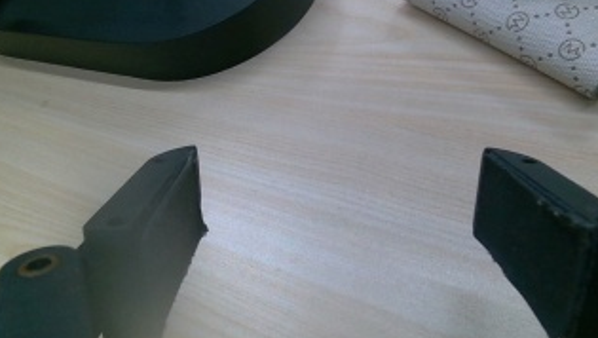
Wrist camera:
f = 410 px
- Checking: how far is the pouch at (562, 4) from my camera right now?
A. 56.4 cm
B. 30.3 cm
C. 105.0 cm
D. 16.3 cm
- D
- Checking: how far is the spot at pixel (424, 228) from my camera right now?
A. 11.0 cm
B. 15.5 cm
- B
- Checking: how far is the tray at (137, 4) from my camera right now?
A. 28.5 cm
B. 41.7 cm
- A
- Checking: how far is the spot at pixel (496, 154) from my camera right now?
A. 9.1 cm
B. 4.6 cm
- A
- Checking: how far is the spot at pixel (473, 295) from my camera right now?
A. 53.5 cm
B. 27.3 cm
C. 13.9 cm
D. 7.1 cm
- C
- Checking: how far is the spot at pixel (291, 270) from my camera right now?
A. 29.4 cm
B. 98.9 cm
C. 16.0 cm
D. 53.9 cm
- C
